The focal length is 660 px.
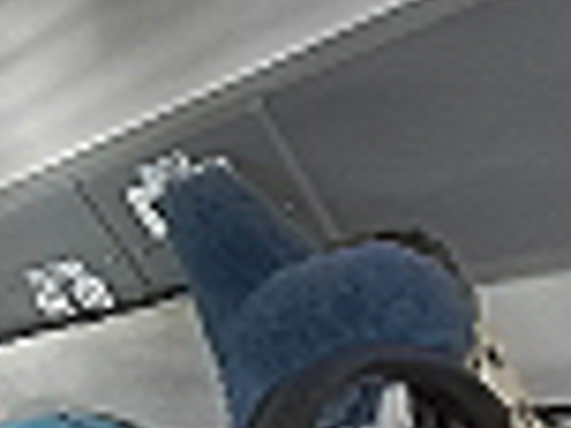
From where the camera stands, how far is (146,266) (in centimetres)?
38.1

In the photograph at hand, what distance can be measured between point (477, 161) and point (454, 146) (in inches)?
0.42

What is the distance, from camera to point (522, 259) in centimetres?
37.7

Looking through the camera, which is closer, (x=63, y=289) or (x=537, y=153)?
(x=537, y=153)

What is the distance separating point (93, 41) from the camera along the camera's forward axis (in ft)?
1.172

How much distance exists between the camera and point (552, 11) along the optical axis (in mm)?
252

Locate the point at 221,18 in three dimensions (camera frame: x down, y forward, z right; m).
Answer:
(-0.097, 0.330, -0.032)

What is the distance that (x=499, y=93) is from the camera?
0.893 feet

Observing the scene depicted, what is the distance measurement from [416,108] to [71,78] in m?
0.204

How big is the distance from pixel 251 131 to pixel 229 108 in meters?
0.015

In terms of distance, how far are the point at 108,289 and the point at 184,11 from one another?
17.7 centimetres

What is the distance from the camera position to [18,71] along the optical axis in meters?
0.383

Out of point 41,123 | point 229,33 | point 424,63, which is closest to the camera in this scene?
point 424,63

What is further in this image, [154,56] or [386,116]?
[154,56]

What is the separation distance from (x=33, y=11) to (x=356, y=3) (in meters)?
0.179

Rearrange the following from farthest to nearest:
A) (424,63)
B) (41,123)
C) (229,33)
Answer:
(41,123) > (229,33) > (424,63)

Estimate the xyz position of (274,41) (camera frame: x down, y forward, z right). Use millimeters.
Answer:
(-85, 330, -7)

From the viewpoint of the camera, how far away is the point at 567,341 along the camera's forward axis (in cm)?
40.2

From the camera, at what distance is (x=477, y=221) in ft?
1.006

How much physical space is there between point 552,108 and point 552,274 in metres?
0.133

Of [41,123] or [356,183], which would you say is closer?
[356,183]

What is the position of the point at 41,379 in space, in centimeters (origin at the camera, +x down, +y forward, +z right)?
(10.0, 37.3, -14.6)

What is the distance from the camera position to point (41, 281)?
0.421 meters
